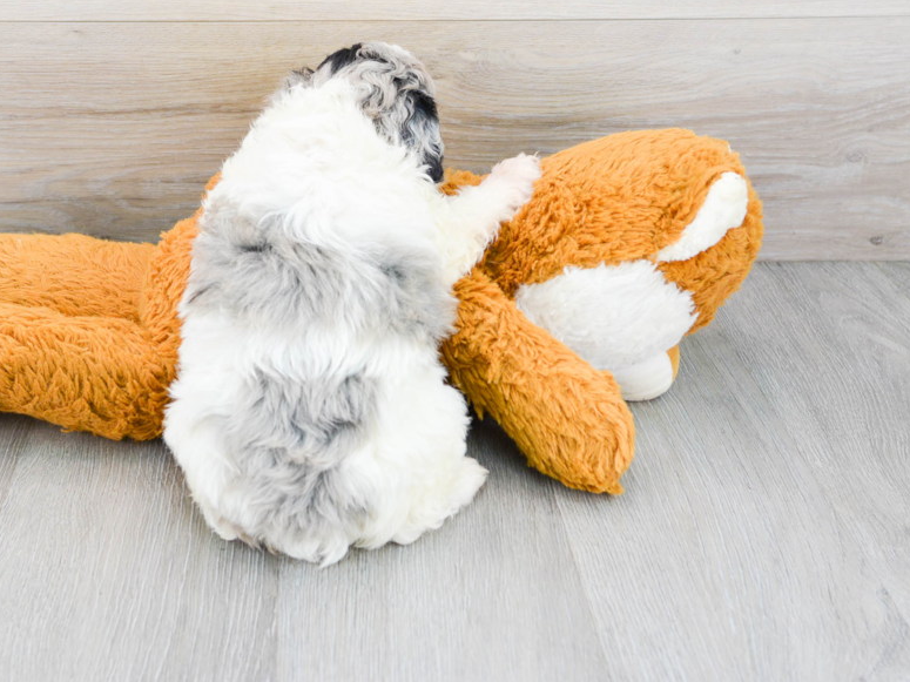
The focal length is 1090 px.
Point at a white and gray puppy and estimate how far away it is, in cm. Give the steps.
Position in the image: (334, 315)
Endpoints: (298, 558), (372, 44)
Span in pixels = √((372 − 298)² + (558 − 44)²) = 519 px
Physical span ≈ 27.7 cm
Depth = focal length × physical span / span in pixels = 1090 × 27.7 / 519 = 58.2 cm
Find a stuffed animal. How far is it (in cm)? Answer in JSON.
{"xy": [507, 341], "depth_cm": 62.8}
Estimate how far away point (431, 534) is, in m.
0.607
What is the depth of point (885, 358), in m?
0.748
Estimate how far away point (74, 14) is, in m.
0.733
